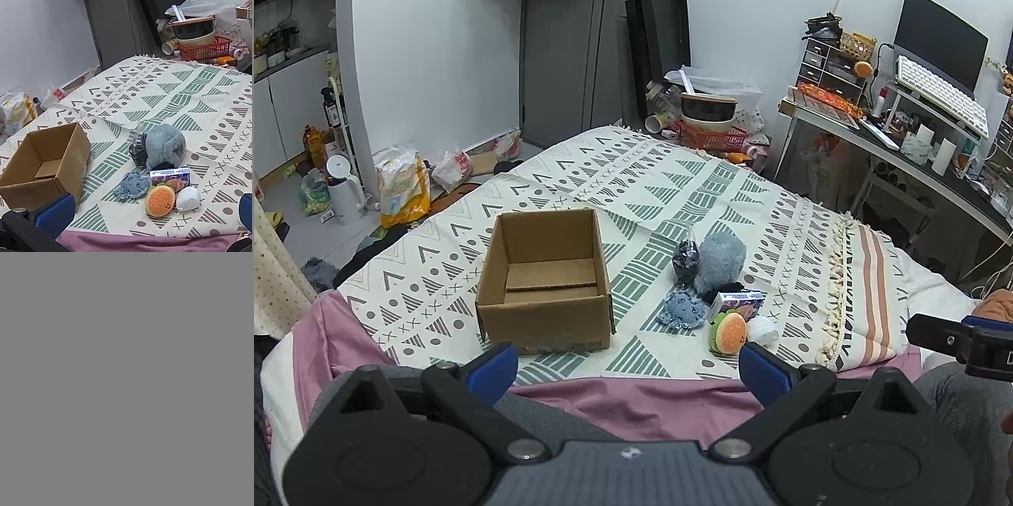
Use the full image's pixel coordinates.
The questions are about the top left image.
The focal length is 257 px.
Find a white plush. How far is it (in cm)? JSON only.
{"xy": [188, 199], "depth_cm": 42.0}
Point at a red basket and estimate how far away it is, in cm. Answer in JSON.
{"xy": [205, 49], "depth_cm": 89.5}
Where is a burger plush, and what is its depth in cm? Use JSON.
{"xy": [160, 201], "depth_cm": 43.4}
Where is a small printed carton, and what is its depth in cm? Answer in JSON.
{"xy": [170, 176], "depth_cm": 45.2}
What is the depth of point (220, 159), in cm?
52.4
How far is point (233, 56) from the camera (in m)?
0.933
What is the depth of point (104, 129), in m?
0.677
